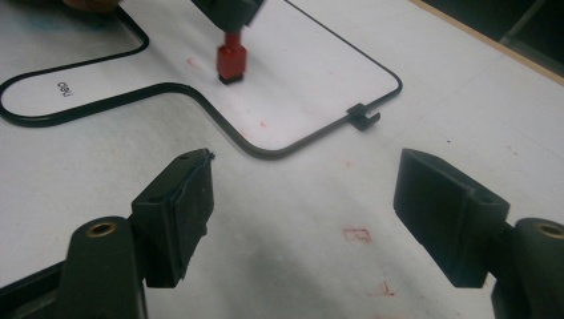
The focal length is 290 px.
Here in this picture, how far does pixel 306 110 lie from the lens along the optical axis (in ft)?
0.628

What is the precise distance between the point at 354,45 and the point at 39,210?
26.6cm

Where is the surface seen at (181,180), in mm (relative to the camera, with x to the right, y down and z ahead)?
(-25, 5, 72)

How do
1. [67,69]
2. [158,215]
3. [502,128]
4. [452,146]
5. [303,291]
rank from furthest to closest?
[502,128] → [452,146] → [67,69] → [303,291] → [158,215]

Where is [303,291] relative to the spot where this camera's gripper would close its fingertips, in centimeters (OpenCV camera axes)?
(0.1, 4.9, 0.9)

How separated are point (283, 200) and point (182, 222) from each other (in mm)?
83

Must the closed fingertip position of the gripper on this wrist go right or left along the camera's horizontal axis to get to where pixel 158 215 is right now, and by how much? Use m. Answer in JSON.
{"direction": "left", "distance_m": 0.035}

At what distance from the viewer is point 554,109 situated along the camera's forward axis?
281 mm

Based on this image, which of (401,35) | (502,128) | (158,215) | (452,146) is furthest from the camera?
(401,35)

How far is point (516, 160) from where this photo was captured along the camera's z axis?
216 mm

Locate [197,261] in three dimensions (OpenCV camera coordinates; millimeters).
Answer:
(-35, 43, 120)

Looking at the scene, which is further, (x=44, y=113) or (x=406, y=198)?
(x=44, y=113)

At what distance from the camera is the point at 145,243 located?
0.209ft

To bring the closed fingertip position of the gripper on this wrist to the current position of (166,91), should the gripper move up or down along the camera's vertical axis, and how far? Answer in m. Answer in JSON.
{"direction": "up", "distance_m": 0.049}

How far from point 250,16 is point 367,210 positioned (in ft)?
0.402

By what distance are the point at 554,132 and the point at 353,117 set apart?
0.199 m

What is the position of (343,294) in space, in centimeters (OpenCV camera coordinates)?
(2.7, 5.8, 12.4)

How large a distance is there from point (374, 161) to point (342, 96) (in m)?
0.058

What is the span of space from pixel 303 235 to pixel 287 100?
95 millimetres

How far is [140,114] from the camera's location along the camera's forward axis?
16.3 cm

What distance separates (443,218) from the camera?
81 millimetres

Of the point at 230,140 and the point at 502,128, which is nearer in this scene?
the point at 230,140

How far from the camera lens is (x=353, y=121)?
199 mm

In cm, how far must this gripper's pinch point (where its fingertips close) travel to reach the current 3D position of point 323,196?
4.7

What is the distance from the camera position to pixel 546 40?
49.66 inches

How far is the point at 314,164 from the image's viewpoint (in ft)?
0.554

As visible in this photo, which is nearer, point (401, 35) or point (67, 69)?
point (67, 69)
